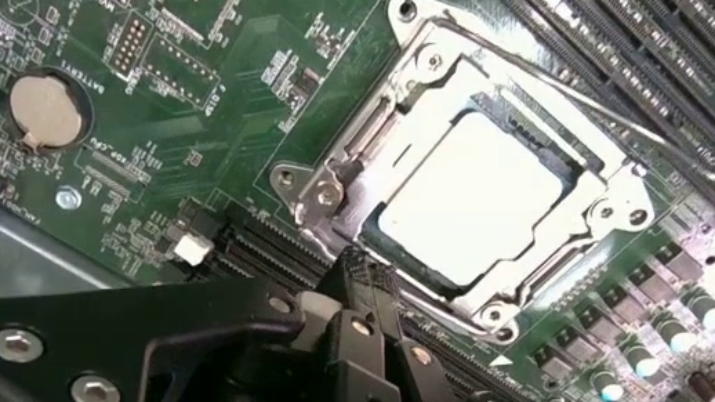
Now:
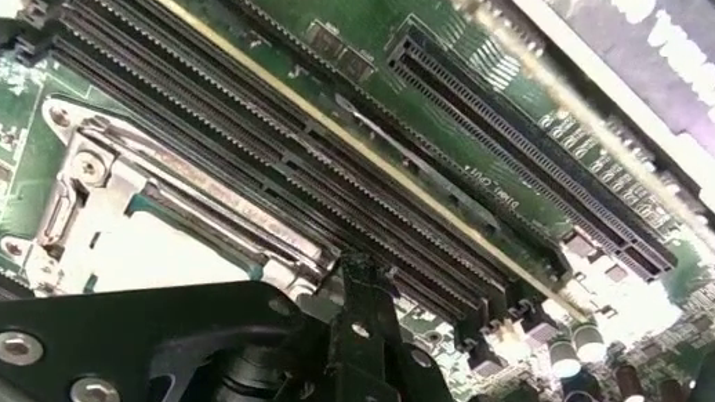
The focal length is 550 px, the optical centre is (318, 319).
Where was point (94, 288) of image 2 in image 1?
[375, 219]
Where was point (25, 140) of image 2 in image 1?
[350, 43]
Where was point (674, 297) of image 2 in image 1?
out of view
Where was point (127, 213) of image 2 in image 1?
[454, 119]
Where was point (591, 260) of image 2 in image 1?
out of view
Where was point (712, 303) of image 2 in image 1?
out of view
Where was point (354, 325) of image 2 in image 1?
on the gripper
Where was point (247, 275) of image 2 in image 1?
[564, 188]
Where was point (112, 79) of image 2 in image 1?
out of view
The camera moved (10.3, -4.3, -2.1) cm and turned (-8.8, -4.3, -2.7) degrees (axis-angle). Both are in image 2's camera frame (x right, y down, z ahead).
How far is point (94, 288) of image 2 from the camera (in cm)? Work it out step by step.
Same point in image 1: (375, 219)
Lens distortion: small
With the camera's turn undone = (375, 219) rotated by (8.8, 4.3, 2.7) degrees = (427, 131)
Shift in x = 427 - 94 = 333 px
Pixels from centre = 427 - 318 = 109 px
Depth = (focal length * move right - pixels from centre * move ahead) / shift = (550 * 10.3 - 109 * (-2.1)) / 333 = (5665 - (-228.9)) / 333 = 5893.9 / 333 = 17.7 cm
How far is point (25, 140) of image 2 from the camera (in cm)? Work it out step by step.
Same point in image 1: (350, 43)
Lens distortion: small
With the camera's turn undone = (350, 43) rotated by (8.8, 4.3, 2.7) degrees = (413, -73)
Shift in x = 413 - 25 = 388 px
Pixels from centre = 413 - 318 = 95 px
Depth = (focal length * move right - pixels from centre * move ahead) / shift = (550 * 10.3 - 95 * (-2.1)) / 388 = (5665 - (-199.5)) / 388 = 5864.5 / 388 = 15.1 cm
